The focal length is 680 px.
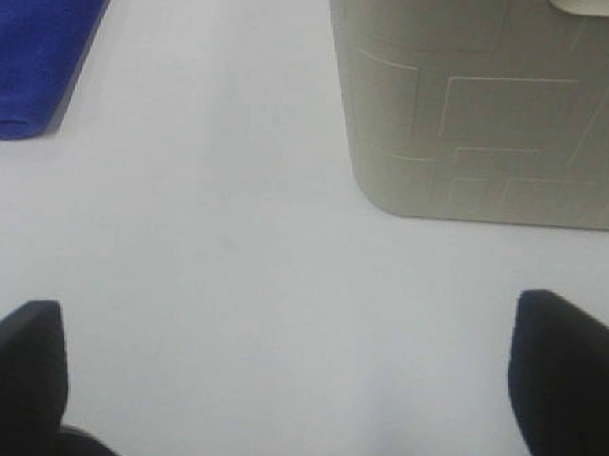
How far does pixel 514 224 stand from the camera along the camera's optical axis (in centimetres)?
36.9

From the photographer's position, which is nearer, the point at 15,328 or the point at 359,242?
the point at 15,328

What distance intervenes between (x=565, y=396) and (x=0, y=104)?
16.00 inches

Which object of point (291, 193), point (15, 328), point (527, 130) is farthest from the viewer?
point (291, 193)

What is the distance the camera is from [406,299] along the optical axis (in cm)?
35.4

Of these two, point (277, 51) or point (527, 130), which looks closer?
point (527, 130)

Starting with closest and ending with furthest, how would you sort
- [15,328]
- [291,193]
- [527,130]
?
[15,328] → [527,130] → [291,193]

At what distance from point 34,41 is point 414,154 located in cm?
28.4

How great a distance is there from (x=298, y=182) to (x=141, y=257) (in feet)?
0.319

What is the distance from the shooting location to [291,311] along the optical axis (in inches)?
13.99

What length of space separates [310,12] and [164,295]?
216 millimetres

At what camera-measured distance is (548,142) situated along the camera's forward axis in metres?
0.292

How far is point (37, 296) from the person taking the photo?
36.8cm

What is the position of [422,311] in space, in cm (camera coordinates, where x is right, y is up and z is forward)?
(5.9, -4.2, 35.1)

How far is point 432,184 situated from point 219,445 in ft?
0.523

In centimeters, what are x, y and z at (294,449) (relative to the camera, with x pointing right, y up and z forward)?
(-0.5, -10.1, 32.5)

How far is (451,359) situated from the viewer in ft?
1.112

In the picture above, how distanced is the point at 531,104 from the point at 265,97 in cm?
19.2

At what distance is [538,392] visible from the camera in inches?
4.47

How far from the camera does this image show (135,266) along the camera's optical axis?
0.373m

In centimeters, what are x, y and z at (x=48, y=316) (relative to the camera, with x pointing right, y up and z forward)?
(-4.1, -1.4, 11.1)

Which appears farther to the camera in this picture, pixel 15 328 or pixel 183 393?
pixel 183 393

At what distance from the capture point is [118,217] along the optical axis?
0.388 meters
